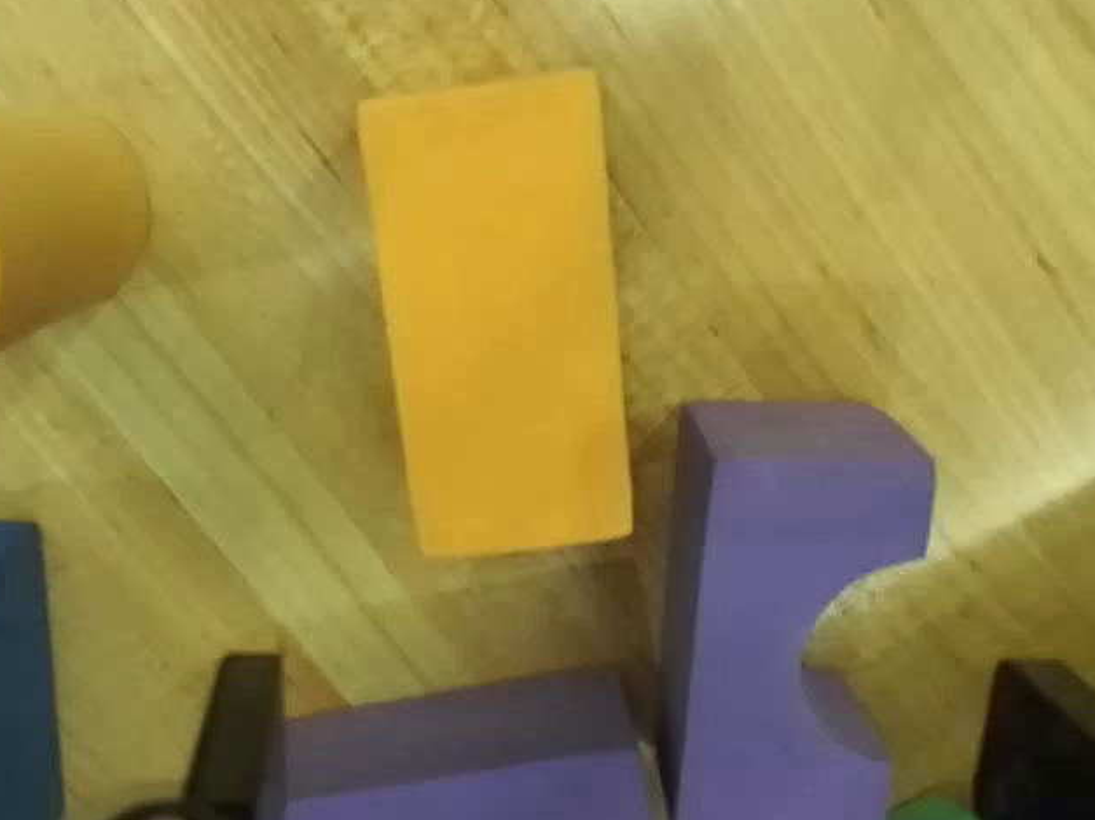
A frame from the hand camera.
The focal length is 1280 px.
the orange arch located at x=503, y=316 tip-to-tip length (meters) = 0.076
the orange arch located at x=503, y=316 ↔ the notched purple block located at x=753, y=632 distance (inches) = 2.8
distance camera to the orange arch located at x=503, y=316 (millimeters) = 207
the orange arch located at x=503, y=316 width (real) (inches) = 1.5
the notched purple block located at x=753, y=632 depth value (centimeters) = 22.3
